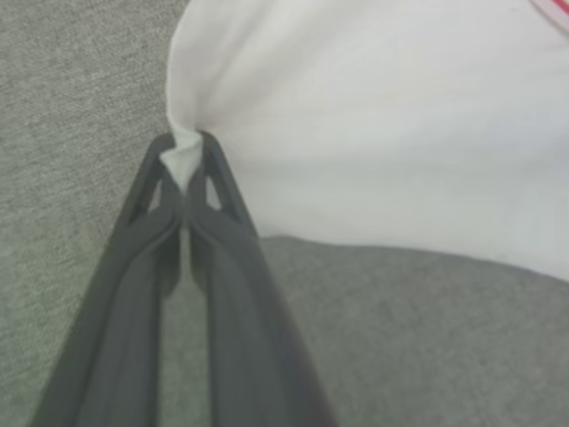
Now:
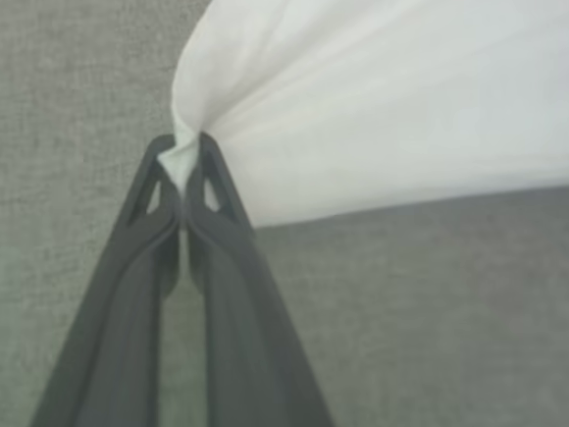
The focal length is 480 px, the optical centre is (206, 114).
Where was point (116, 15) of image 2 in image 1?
out of view
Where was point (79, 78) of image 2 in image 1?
out of view
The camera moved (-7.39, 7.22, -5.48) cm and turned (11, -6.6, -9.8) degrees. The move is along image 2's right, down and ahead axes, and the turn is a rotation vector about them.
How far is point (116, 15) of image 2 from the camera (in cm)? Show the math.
In image 1: out of view, so can't triangulate
Depth by eye ≈ 18.4 cm
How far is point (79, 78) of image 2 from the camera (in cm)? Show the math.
In image 1: out of view, so can't triangulate
Depth by eye ≈ 17.0 cm
